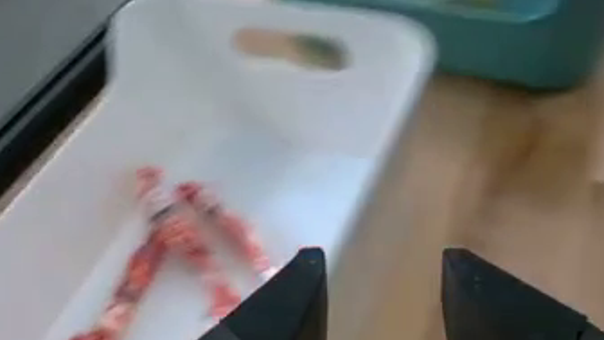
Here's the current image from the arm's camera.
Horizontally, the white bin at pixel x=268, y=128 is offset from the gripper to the left.
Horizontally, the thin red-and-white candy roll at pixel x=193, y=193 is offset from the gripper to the left.
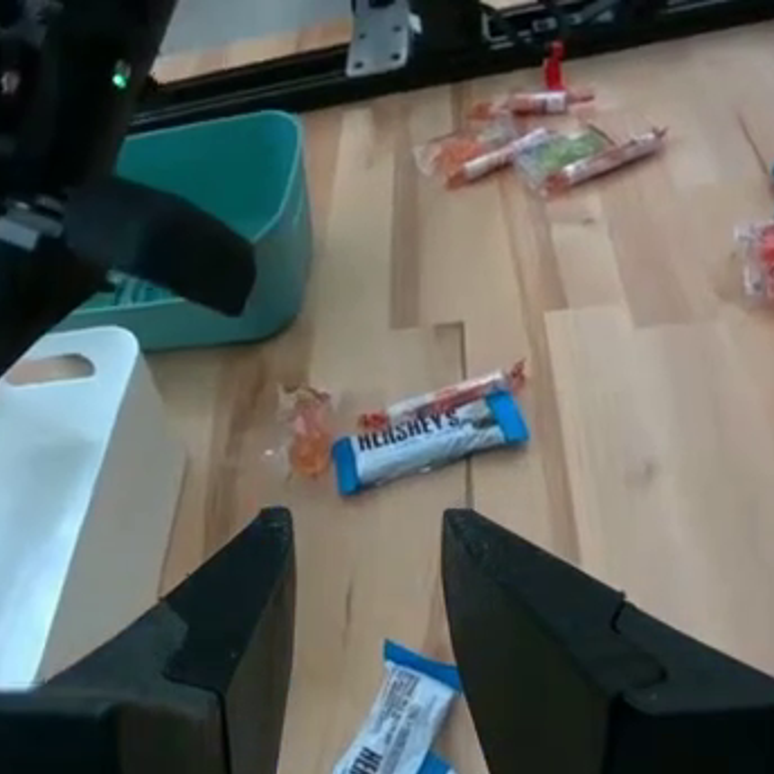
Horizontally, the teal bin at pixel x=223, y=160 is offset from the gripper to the left.
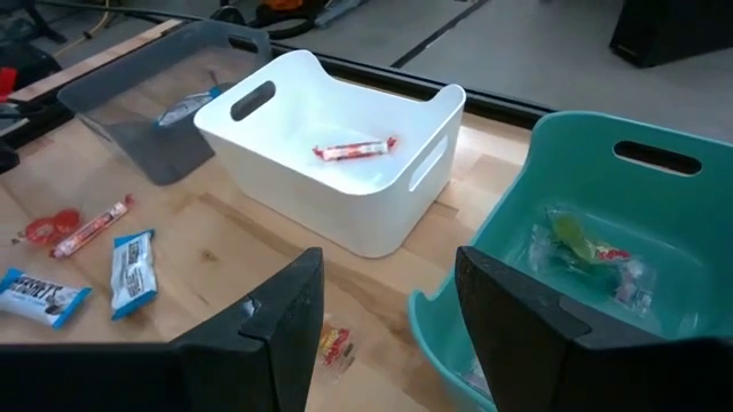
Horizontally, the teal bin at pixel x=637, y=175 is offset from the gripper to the right.
